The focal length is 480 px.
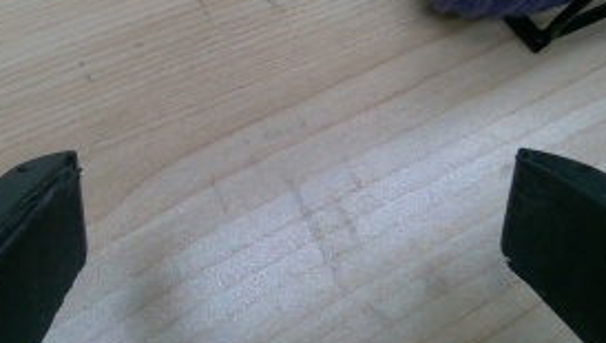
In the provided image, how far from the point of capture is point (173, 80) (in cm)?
14.4

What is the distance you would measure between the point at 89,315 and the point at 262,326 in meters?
0.04

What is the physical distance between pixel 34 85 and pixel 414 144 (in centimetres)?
11.7

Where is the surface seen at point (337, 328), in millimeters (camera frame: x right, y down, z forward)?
(8, 38, 122)

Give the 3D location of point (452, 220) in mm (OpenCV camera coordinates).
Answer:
(38, 13, 133)

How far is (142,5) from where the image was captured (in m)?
0.15

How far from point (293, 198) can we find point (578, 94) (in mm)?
88

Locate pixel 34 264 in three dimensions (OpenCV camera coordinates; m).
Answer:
(-0.042, 0.015, 0.071)

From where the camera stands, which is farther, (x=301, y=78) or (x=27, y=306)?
(x=301, y=78)

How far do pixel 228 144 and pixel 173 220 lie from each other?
0.087 ft

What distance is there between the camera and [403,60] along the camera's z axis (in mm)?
149

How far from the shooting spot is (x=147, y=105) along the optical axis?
0.14 meters

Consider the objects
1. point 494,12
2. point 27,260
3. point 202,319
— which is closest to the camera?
point 27,260

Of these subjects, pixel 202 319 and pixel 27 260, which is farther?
pixel 202 319

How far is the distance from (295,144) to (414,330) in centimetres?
5.7

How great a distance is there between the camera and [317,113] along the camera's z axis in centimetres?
14.2

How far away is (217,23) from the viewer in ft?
0.50

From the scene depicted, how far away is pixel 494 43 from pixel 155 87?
0.10 meters

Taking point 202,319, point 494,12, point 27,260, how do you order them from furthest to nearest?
point 494,12
point 202,319
point 27,260

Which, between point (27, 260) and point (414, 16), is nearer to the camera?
point (27, 260)

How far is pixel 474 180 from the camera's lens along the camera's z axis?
0.449 ft

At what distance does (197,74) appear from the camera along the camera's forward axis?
145 mm

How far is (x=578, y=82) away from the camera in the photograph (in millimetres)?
149
